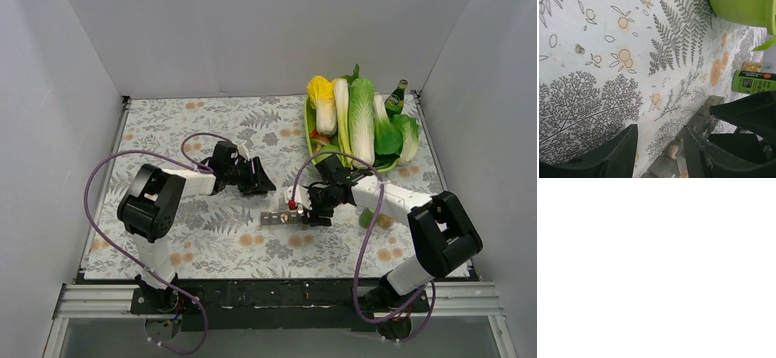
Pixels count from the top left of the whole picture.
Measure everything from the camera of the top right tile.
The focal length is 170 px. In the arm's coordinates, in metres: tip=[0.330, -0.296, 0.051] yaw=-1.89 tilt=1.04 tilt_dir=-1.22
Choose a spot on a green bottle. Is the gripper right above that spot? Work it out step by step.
Green bottle: at (762, 81)
Going straight down, the gripper lands at: (634, 121)
Error right in the picture ≈ 0.280 m
Error up in the picture ≈ 0.010 m
Picture right, in the arm's axes = (cos(yaw), sin(yaw)) = (cos(-1.89), sin(-1.89)) = (-0.314, -0.949)
Picture up, in the arm's axes = (-sin(yaw), cos(yaw)) = (0.949, -0.314)
Move = error right × picture right + error up × picture up = 0.280 × (-0.314, -0.949) + 0.010 × (0.949, -0.314) = (-0.078, -0.269) m
New position = tip + move = (0.330, -0.296) + (-0.078, -0.269) = (0.252, -0.565) m
Distance to move = √((-0.078)² + (-0.269)²) = 0.280 m
Lined up (within 0.02 m)? 0.280 ≥ 0.02, so no
